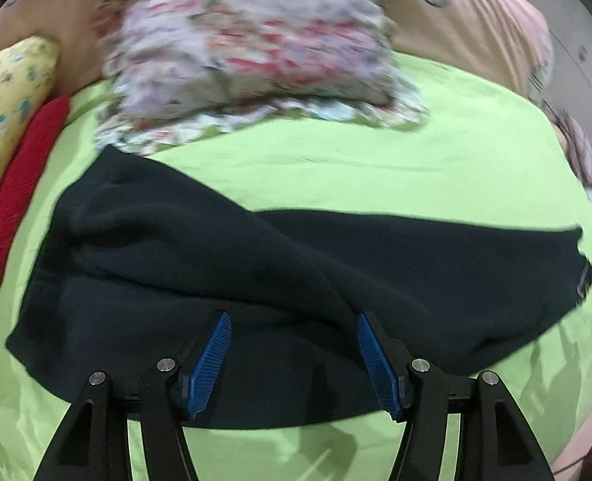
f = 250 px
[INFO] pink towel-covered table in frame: false
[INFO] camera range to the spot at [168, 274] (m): 0.155
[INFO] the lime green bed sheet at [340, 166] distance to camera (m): 0.250
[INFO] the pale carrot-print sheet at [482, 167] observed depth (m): not found
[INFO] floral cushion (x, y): [249, 51]
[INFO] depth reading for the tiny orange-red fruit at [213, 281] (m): not found
